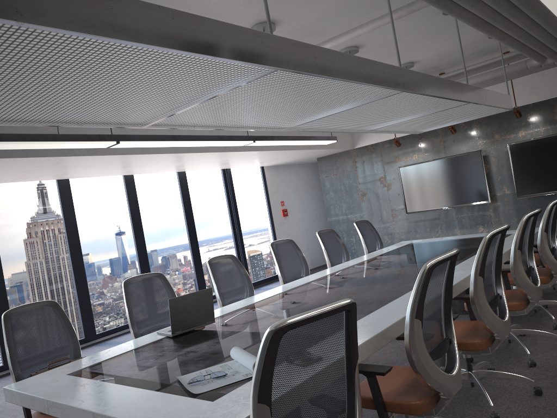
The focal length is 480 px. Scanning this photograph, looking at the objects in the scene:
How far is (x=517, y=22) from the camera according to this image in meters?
4.31

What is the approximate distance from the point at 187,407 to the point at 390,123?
452 centimetres

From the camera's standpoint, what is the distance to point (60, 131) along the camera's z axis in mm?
5460

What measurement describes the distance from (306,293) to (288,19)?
2660 millimetres

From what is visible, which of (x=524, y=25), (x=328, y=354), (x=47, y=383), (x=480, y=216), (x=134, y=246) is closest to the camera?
(x=328, y=354)

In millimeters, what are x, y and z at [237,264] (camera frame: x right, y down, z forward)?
(-427, 579, 5011)

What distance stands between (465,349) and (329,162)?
7832mm

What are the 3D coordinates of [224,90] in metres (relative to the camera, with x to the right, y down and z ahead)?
(-0.33, -0.73, 2.97)

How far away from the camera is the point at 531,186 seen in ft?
26.4

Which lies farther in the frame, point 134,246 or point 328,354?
point 134,246

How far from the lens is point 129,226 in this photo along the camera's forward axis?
816 cm

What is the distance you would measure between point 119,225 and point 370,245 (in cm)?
412

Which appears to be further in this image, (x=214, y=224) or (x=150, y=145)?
(x=214, y=224)

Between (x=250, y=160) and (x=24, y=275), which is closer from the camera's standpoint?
(x=24, y=275)

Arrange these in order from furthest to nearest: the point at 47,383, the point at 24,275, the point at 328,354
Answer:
the point at 24,275
the point at 47,383
the point at 328,354

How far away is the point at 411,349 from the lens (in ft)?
7.64

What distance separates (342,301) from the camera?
1.69m

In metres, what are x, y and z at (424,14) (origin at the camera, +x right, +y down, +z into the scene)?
(1.60, -2.13, 5.30)

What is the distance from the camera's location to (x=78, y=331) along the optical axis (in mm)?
7264

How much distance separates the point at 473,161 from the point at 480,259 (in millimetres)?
6123

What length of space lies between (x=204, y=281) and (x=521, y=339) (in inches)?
239

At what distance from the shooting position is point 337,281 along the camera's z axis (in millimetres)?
4652

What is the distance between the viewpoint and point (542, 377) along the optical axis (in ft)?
11.4
